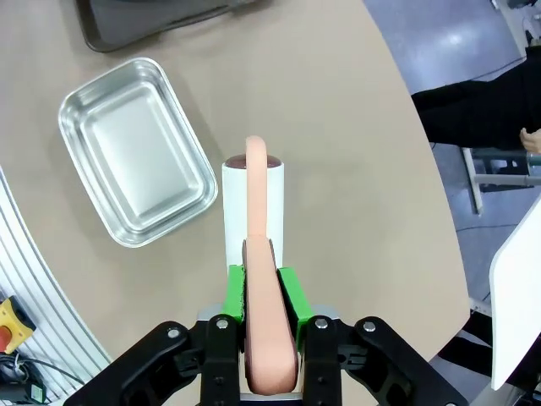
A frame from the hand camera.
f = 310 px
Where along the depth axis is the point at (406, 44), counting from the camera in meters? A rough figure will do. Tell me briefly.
About 1.47 m from the camera.
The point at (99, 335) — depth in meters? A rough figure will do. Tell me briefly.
It's about 0.34 m away.
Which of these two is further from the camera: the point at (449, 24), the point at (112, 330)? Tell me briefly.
The more distant is the point at (449, 24).
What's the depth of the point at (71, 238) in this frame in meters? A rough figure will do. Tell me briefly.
0.32 m.
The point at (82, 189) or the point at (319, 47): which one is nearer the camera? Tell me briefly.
That would be the point at (82, 189).
